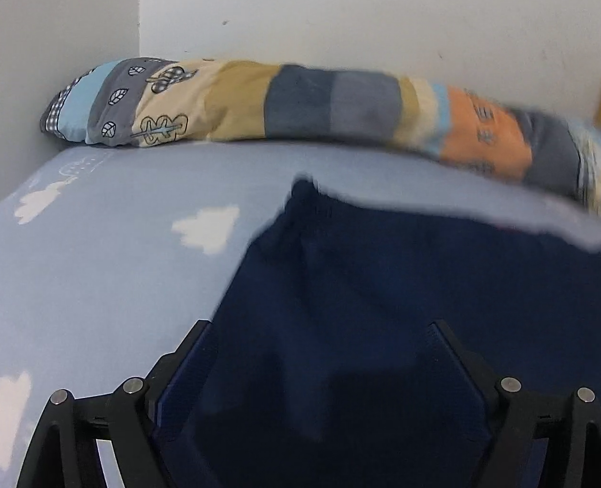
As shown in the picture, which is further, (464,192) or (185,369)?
(464,192)

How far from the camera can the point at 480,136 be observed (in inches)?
16.09

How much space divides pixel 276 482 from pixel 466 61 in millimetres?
1123

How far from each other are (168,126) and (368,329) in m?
0.495

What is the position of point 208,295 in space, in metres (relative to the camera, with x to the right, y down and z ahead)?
(-0.080, 0.044, 0.245)

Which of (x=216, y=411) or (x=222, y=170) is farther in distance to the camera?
(x=222, y=170)

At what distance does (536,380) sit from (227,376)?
0.775 ft

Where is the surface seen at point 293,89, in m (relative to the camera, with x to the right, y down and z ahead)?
(-0.015, -0.256, 0.440)

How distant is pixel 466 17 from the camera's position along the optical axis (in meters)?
0.631

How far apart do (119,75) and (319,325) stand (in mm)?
650

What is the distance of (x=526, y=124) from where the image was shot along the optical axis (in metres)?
0.409

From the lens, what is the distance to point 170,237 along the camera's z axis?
1.003 feet

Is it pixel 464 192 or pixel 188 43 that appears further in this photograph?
pixel 188 43

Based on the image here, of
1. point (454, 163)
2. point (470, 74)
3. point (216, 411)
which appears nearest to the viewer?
point (216, 411)

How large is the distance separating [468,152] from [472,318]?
1.113 ft

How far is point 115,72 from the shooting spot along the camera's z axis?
47.4 cm

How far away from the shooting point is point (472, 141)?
1.357 ft

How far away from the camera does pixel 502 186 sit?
430mm

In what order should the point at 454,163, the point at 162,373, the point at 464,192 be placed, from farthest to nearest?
the point at 454,163
the point at 464,192
the point at 162,373

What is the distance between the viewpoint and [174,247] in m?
0.293

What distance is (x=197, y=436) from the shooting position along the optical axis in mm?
143

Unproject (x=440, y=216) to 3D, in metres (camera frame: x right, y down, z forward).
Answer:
(0.154, -0.031, 0.296)

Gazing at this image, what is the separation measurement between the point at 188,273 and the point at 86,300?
0.377 feet
